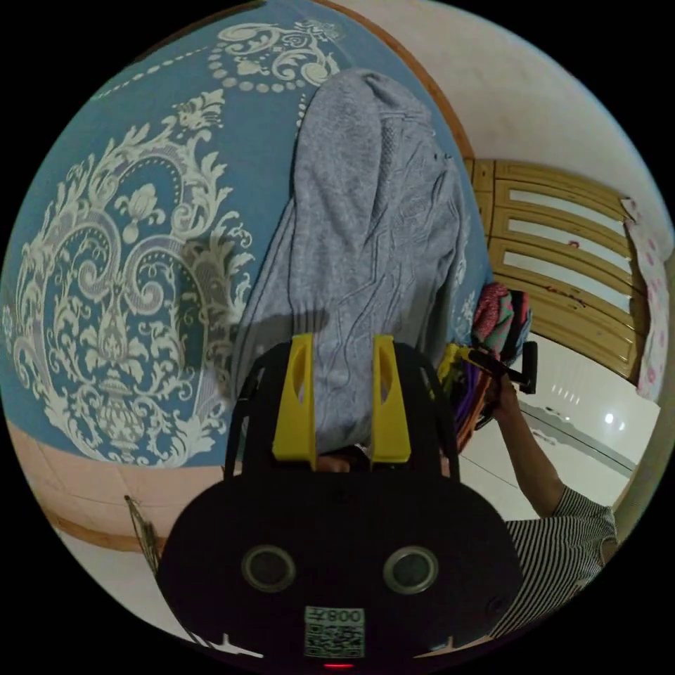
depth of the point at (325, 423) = 19.4 inches
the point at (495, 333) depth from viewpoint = 45.3 inches
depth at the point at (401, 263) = 18.1 inches
